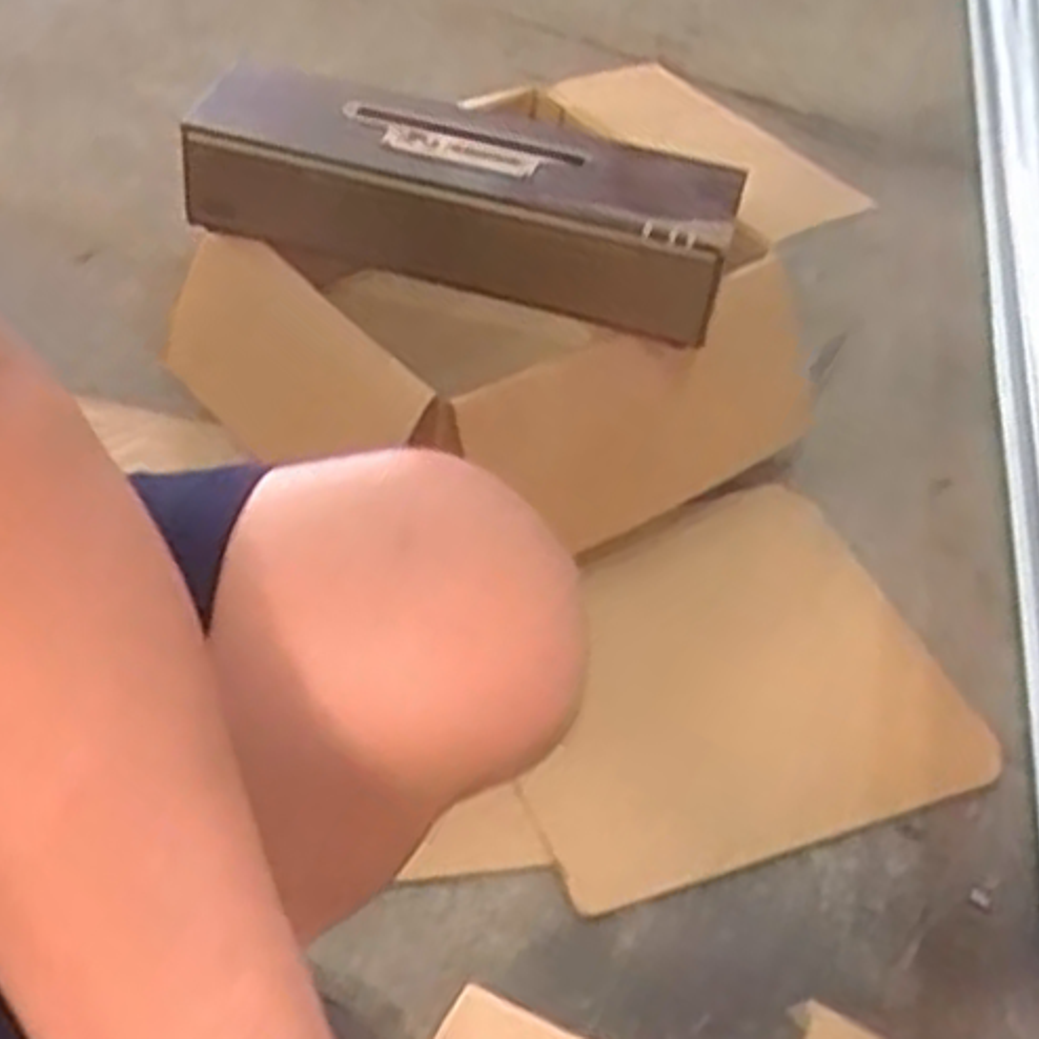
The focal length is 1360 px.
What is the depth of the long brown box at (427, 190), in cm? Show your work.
Endpoints: (180, 130), (727, 261)
Physical size ~ 39.3 cm
Size in pixels = sqrt((727 - 180)**2 + (261 - 130)**2) = 562 px
Depth = focal length * physical size / size in pixels = 1360 * 39.3 / 562 = 95.1 cm
